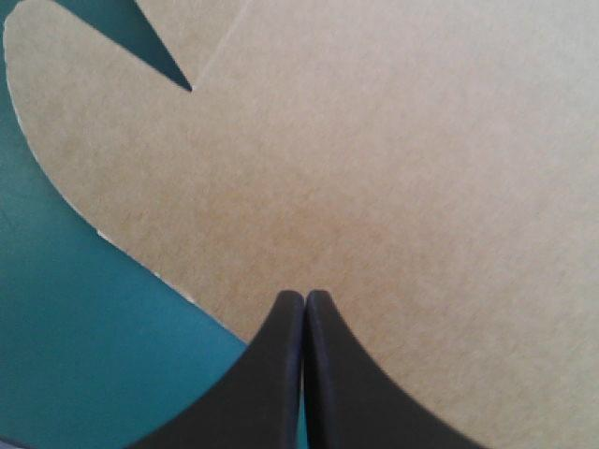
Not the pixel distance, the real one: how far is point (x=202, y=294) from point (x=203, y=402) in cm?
18.9 cm
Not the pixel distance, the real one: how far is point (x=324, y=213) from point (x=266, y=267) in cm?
4.4 cm
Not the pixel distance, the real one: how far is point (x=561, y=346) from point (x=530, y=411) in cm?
3.8 cm
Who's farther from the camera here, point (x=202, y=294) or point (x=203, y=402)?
Point (x=202, y=294)
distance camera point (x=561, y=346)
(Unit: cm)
24.8 cm
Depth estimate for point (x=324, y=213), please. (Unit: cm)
25.3 cm
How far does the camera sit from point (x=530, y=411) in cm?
24.9 cm
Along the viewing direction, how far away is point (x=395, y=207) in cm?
25.2 cm
